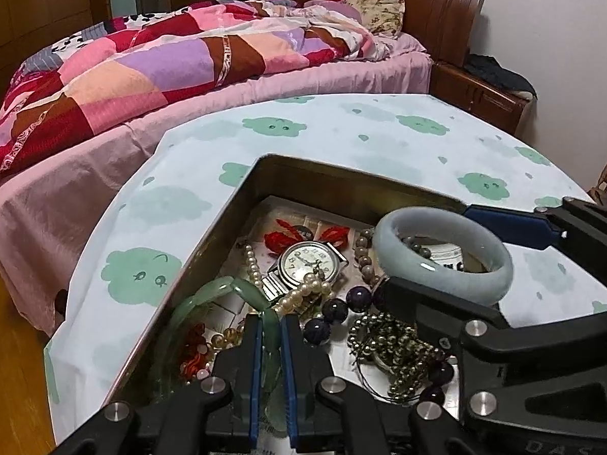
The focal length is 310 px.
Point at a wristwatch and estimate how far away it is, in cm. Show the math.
Position in the image: (302, 258)
Opposite edges: (262, 280), (341, 254)
Size in pixels = sqrt((341 - 262)^2 + (280 - 254)^2) = 83 px
Actual size ≈ 4.9 cm
Distance = focal length * actual size / size in pixels = 310 * 4.9 / 83 = 18.3 cm
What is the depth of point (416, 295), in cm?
10.4
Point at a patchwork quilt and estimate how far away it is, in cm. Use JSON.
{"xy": [156, 61], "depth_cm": 69.1}
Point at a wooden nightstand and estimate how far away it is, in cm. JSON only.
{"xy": [455, 86], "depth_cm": 122.5}
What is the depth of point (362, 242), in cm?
20.3
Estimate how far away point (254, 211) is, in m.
0.22
